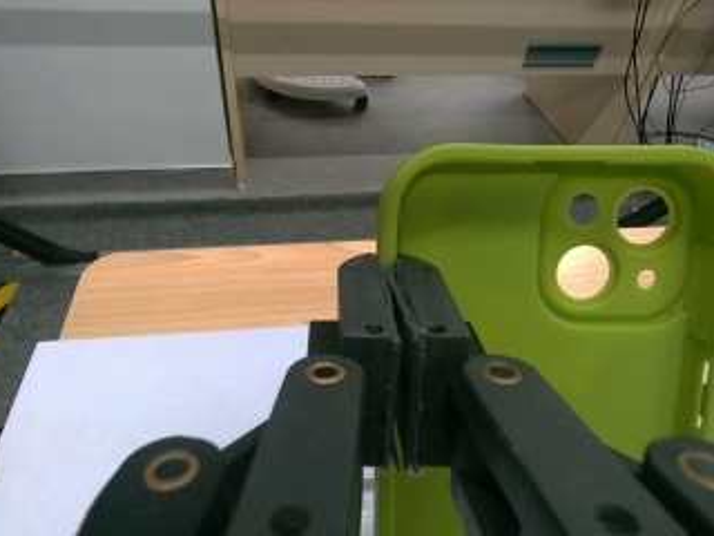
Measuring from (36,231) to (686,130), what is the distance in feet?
6.57

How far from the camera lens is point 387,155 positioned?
1.61 meters

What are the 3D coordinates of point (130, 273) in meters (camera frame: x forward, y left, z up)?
(0.349, 0.167, -0.004)

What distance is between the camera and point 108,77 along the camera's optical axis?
1.13 m

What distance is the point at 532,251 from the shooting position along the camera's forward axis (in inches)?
3.94

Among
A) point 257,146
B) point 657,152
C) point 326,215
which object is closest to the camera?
point 657,152

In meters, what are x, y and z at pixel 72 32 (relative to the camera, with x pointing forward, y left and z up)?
(1.050, 0.640, 0.529)

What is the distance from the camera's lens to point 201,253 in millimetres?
369

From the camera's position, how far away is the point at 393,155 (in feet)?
5.27

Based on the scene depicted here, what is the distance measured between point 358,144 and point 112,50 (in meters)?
0.79

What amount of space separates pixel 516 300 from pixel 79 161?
4.763 ft

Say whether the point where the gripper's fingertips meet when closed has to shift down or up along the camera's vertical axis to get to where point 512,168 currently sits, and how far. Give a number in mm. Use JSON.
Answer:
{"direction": "up", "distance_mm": 27}

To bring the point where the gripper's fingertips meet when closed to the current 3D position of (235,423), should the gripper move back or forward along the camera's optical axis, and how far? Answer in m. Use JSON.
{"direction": "forward", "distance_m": 0.139}

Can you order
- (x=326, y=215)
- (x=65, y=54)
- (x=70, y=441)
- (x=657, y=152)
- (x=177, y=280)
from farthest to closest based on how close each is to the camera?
(x=326, y=215) > (x=65, y=54) > (x=177, y=280) > (x=70, y=441) > (x=657, y=152)

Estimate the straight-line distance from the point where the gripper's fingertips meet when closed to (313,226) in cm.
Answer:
124.7

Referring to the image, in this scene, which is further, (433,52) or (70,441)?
(433,52)

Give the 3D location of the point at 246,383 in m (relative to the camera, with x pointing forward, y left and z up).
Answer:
(0.271, 0.063, -0.065)

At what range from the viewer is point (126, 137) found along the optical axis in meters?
1.25

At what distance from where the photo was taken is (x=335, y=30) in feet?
3.87

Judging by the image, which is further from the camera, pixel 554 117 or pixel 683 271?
pixel 554 117

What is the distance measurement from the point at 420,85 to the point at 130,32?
1.21 meters

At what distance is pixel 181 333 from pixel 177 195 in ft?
3.99

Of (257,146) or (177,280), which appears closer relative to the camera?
(177,280)

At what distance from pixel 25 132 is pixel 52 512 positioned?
4.256ft

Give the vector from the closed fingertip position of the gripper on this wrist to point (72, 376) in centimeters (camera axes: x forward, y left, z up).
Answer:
(14.9, 16.4, -5.3)

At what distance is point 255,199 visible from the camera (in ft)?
4.63

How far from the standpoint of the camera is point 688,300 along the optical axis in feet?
0.33
